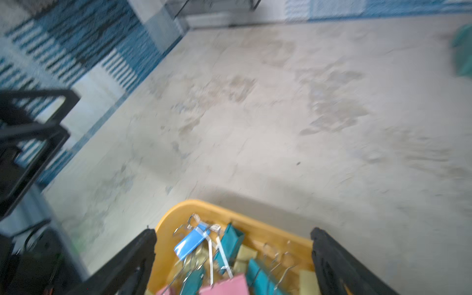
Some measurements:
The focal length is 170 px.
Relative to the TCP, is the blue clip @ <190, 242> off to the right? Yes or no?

No.

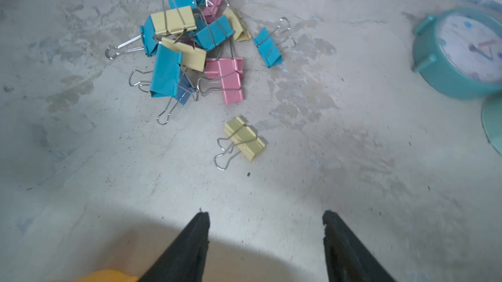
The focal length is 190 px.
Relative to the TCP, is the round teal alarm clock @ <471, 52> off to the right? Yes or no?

Yes.

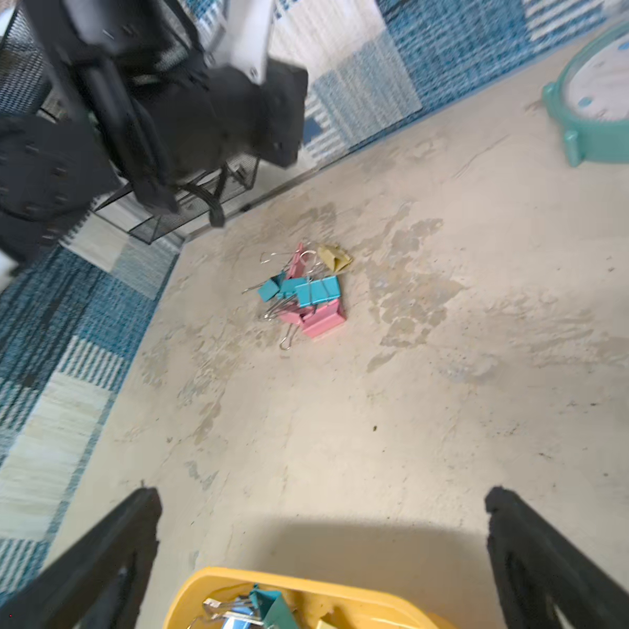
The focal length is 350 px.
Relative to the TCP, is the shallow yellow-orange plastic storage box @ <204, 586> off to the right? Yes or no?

No.

